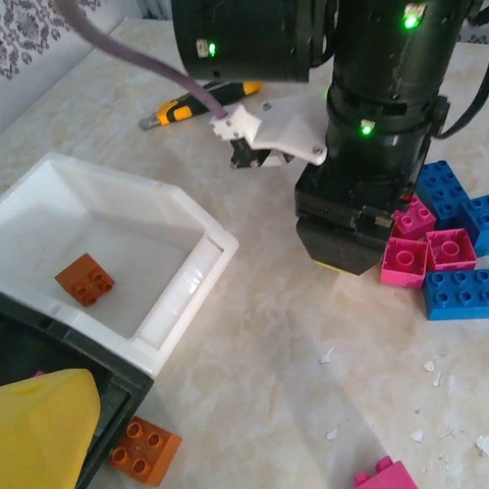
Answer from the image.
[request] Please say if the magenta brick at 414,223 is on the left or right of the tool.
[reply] Right.
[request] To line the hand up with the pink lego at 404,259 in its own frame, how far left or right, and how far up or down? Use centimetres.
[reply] Right by 8.5 cm; down by 7.3 cm.
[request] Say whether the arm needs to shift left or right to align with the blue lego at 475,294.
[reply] Right.
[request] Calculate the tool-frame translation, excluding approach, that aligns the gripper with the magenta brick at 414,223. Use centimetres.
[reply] Right by 9.7 cm; down by 5.4 cm.
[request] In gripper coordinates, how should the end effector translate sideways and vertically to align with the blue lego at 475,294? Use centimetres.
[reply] Right by 12.8 cm; down by 8.3 cm.
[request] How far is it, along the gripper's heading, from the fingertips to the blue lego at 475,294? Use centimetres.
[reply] Around 17.3 cm.
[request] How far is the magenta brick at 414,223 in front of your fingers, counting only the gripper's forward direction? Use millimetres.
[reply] Around 234 mm.
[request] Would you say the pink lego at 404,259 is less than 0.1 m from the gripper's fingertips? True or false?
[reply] False.
